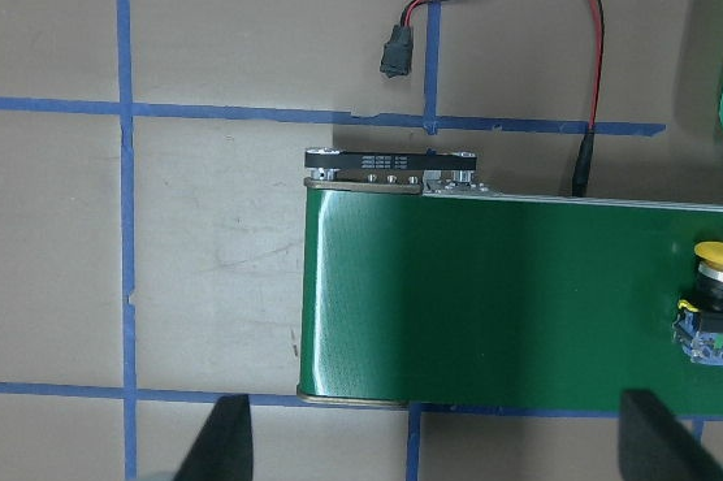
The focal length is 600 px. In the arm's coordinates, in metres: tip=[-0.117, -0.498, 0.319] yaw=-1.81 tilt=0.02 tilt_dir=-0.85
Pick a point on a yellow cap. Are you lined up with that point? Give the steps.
Yellow cap: at (722, 255)
Spot straight below the gripper: (401, 237)
Error right in the picture ≈ 0.214 m
Error up in the picture ≈ -0.015 m
Picture right, in the arm's axes = (cos(yaw), sin(yaw)) = (cos(-1.81), sin(-1.81)) = (-0.237, -0.972)
Picture up, in the arm's axes = (-sin(yaw), cos(yaw)) = (0.972, -0.237)
Move = error right · picture right + error up · picture up = 0.214 · (-0.237, -0.972) + (-0.015) · (0.972, -0.237) = (-0.065, -0.204) m
Goal = tip + move = (-0.117, -0.498) + (-0.065, -0.204) = (-0.182, -0.702) m
Distance to move = √((-0.065)² + (-0.204)²) = 0.214 m
Lined up (within 0.02 m)? 0.214 ≥ 0.02, so no
